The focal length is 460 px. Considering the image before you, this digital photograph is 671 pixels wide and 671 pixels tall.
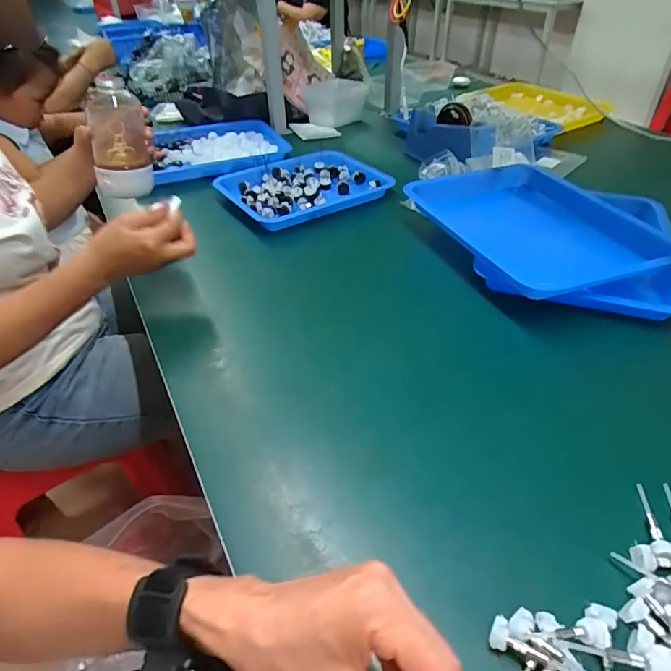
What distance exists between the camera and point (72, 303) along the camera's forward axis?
1.794ft

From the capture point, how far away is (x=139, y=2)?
6.951 feet

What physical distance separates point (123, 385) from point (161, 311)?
0.546ft

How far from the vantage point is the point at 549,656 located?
0.957 ft

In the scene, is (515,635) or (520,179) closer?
(515,635)

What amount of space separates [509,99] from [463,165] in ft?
2.196

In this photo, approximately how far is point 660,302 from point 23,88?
42.42 inches

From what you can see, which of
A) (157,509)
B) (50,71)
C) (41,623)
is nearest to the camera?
(41,623)

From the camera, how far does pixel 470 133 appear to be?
0.869 meters

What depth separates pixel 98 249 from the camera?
535 mm

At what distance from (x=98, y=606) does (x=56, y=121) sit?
1130 mm

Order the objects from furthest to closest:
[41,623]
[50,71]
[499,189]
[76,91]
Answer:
[76,91], [50,71], [499,189], [41,623]

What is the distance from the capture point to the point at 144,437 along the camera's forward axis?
2.399 feet

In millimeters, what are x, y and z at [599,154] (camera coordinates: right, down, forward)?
(617, -423, 1084)

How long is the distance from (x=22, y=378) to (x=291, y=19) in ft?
6.428

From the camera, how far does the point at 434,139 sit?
0.942 metres

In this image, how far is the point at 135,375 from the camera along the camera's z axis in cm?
73.6

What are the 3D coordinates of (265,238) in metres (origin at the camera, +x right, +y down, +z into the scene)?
(-0.116, -0.158, 0.762)

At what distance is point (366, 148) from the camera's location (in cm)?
113.6

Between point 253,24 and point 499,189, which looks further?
point 253,24

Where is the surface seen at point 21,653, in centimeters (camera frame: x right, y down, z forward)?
(-19.4, 19.6, 28.6)

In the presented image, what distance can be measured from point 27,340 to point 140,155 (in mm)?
316

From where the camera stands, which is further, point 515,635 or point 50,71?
point 50,71
